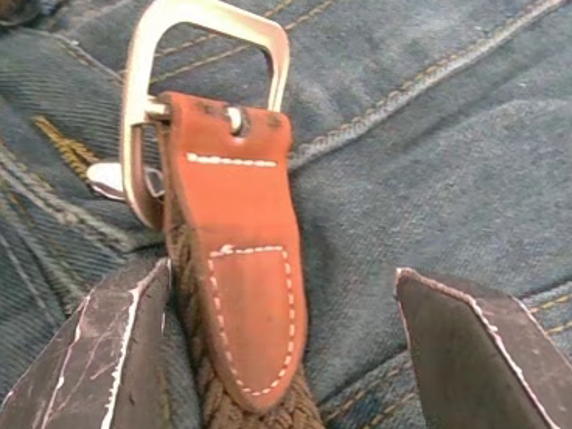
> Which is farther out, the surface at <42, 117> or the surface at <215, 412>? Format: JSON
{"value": "surface at <42, 117>"}
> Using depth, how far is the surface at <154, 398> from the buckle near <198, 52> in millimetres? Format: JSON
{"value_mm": 102}
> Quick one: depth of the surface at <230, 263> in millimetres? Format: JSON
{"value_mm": 114}
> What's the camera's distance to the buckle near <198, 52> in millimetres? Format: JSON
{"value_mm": 157}
